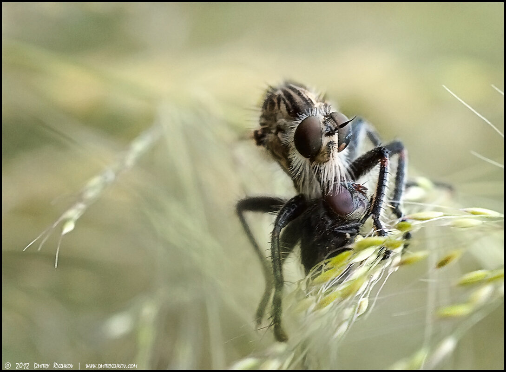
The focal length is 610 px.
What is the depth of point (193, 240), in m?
0.04
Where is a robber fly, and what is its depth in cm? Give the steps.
Pixel: (318, 183)
Opposite edges: (283, 341), (330, 104)
Apparent span = sqrt((330 - 283)^2 + (341 - 104)^2) = 242 px
Physical span ≈ 1.4 cm
Distance = focal length * physical span / apparent span = 610 * 1.4 / 242 = 3.5 cm
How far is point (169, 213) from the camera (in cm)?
4.7
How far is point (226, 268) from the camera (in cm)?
4.4
